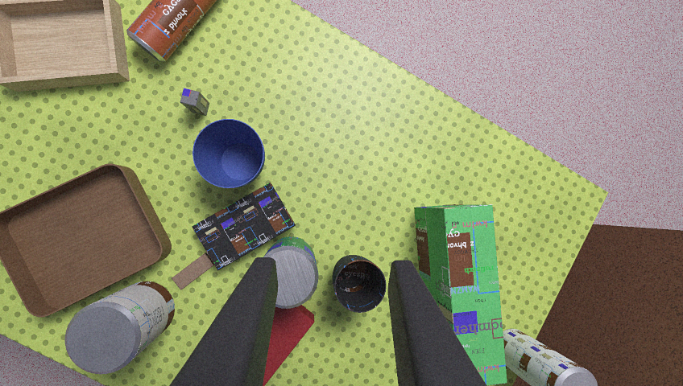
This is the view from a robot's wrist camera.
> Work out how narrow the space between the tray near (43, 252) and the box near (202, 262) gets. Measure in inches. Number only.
1.0
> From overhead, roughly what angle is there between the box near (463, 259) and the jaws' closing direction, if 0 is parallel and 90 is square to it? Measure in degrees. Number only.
84
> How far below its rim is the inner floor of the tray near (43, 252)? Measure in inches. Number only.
1.2
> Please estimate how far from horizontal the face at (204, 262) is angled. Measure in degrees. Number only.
1
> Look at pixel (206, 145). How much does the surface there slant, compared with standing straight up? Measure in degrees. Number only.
8
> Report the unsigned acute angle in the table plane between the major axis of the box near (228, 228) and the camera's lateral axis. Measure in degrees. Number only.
30
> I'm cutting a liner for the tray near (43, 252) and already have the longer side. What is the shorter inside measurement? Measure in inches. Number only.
5.2
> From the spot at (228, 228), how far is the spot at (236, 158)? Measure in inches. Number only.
3.8
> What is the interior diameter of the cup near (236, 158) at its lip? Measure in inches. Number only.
3.0
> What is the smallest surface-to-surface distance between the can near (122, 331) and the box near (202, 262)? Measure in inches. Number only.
0.5
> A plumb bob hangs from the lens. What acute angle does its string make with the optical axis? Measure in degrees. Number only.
6
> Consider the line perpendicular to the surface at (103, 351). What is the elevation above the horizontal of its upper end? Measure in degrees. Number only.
90
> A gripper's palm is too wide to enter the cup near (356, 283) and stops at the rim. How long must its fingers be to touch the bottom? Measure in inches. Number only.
3.5
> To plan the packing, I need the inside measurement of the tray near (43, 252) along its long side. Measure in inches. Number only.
6.6
